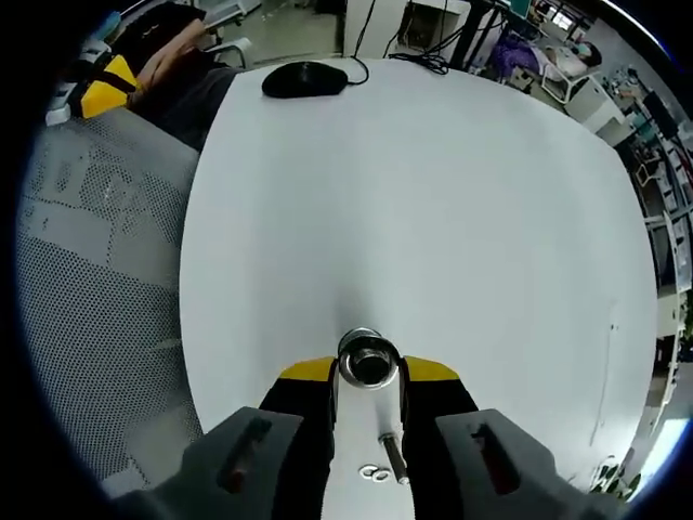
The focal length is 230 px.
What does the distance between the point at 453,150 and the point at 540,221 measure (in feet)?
0.46

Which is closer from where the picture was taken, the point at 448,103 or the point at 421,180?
the point at 421,180

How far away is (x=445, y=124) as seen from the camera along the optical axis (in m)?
0.23

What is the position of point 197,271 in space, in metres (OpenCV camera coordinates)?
(-0.152, 0.012, 0.174)

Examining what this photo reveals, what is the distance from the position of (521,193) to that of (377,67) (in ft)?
0.90

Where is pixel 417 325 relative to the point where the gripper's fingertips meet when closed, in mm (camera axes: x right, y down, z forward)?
(35, 0, 51)

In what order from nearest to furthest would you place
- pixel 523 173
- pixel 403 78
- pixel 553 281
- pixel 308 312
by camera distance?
1. pixel 308 312
2. pixel 553 281
3. pixel 523 173
4. pixel 403 78

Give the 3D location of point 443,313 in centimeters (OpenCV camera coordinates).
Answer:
(7.0, 4.7, 18.2)

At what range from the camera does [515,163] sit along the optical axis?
0.23 m

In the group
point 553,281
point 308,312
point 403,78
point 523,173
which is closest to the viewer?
point 308,312

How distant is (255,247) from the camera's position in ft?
0.60

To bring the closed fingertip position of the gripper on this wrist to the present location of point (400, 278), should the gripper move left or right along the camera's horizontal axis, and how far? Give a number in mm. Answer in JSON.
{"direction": "right", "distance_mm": 21}

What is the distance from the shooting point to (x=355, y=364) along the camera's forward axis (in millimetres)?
111

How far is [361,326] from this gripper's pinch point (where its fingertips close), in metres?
0.05

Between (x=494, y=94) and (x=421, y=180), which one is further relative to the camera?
(x=494, y=94)

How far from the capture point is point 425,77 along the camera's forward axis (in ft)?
0.86

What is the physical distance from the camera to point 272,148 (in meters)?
0.21

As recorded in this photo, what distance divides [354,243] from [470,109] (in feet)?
0.87

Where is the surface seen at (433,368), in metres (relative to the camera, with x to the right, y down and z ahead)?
(0.032, 0.049, 0.090)

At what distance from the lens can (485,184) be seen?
21.8cm

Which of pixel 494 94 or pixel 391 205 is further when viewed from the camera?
pixel 494 94

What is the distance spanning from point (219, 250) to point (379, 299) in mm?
150

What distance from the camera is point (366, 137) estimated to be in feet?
0.72

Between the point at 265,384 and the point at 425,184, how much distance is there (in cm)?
23.2

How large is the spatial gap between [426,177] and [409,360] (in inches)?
6.92

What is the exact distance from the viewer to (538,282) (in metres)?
0.20

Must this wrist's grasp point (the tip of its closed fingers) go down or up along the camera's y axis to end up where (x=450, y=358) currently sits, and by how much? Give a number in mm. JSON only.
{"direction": "down", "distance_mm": 30}
